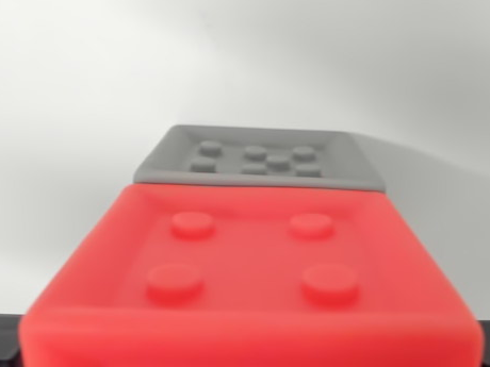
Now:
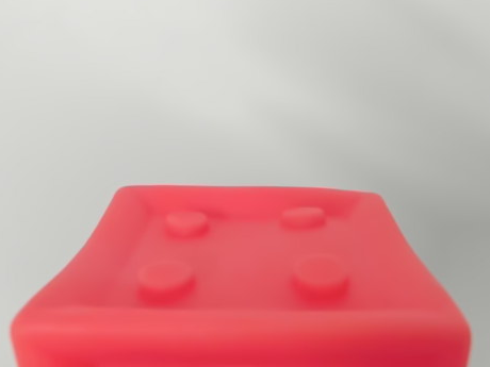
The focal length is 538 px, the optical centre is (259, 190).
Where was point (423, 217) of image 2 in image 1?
out of view
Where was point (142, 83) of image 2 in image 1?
out of view
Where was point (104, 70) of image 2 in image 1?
out of view
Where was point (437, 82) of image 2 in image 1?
out of view
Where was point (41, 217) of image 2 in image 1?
out of view
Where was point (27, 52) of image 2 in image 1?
out of view
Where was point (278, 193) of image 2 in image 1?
moved
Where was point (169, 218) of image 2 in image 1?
moved
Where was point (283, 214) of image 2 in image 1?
moved
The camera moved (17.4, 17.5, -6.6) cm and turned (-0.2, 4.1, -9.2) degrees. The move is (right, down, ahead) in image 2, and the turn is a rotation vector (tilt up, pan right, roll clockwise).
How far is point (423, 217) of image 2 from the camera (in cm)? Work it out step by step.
Same point in image 1: out of view, so can't triangulate
Estimated depth: about 29.1 cm
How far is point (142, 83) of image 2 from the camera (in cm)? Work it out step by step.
Same point in image 1: out of view, so can't triangulate
Estimated depth: about 27.0 cm
